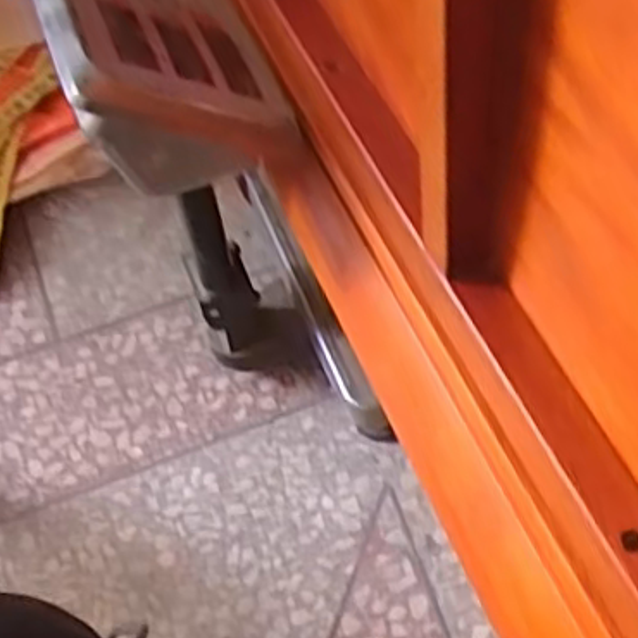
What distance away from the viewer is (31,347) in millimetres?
1010

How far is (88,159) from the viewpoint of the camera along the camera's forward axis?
43.20 inches

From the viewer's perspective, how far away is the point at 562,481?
416 mm

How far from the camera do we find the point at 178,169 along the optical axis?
0.614 m

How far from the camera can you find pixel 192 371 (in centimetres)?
96.2

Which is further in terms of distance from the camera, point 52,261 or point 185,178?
point 52,261

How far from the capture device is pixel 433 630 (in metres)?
0.783

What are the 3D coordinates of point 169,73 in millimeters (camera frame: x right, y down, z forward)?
(-91, -150, 597)

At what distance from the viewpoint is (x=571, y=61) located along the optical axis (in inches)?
13.92

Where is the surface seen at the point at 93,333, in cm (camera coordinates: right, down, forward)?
(-22.8, 1.5, 99.8)

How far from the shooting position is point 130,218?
3.536ft

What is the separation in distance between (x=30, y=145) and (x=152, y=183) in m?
0.559

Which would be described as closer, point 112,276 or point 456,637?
point 456,637

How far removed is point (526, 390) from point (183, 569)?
0.481 metres

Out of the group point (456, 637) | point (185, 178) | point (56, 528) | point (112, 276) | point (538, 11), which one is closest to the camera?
point (538, 11)

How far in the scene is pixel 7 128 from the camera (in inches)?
44.16

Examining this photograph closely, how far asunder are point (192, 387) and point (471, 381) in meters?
0.492

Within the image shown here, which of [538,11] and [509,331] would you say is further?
[509,331]

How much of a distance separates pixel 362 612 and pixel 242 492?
0.512 ft

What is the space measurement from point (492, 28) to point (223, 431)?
1.991 feet

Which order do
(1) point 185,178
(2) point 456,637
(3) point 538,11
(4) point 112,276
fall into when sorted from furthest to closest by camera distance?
(4) point 112,276, (2) point 456,637, (1) point 185,178, (3) point 538,11

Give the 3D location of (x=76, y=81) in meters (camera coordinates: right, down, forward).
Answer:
(-0.137, -0.134, 0.557)

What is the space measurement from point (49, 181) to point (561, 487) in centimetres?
83.5
